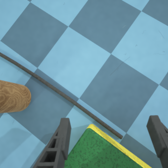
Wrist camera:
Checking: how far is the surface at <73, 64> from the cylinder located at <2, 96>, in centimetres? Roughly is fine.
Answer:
Approx. 7cm.
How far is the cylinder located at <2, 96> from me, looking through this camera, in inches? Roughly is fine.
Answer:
Approx. 5in.
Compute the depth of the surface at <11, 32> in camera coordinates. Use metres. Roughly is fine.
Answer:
Approx. 0.17m.
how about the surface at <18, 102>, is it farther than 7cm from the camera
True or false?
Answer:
True.
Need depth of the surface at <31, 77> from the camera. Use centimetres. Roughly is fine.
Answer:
Approx. 16cm.
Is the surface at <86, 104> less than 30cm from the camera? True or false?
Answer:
True.
